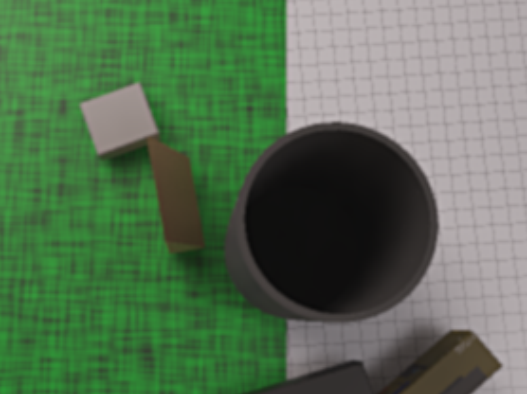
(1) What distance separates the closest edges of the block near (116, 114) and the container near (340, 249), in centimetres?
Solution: 7.2 centimeters
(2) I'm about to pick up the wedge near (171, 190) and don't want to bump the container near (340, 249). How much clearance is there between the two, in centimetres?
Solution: 1.3 centimeters
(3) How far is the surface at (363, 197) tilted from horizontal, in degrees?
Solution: 90 degrees
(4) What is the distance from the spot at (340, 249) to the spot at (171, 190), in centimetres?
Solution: 13.0 centimeters
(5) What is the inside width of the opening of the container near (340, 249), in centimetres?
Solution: 9.0 centimeters
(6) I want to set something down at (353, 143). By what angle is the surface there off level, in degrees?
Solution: 90 degrees
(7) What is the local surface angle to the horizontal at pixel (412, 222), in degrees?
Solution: 90 degrees
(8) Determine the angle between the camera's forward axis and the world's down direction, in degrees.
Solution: 10 degrees
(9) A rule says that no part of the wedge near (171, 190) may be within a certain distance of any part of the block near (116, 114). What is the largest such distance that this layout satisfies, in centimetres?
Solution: 1.4 centimeters
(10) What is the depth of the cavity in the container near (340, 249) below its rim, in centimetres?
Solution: 16.4 centimeters
